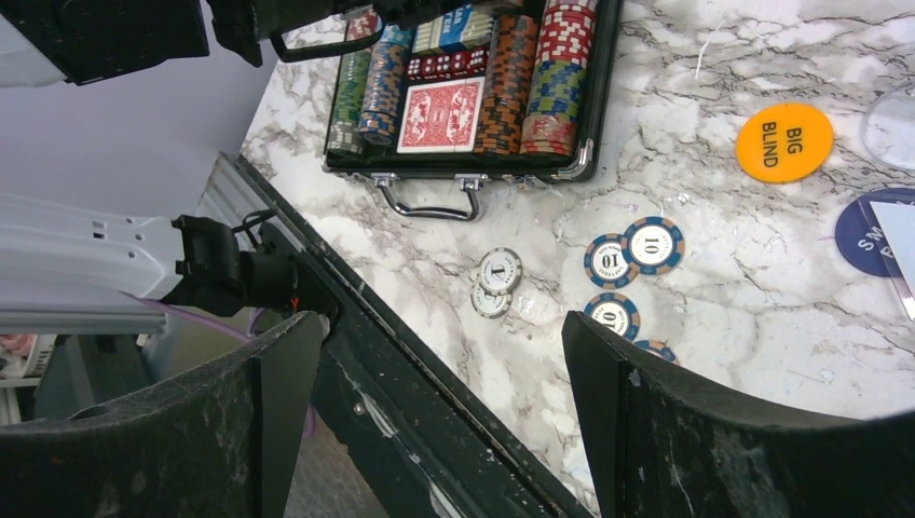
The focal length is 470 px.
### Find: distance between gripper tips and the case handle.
24.8 centimeters

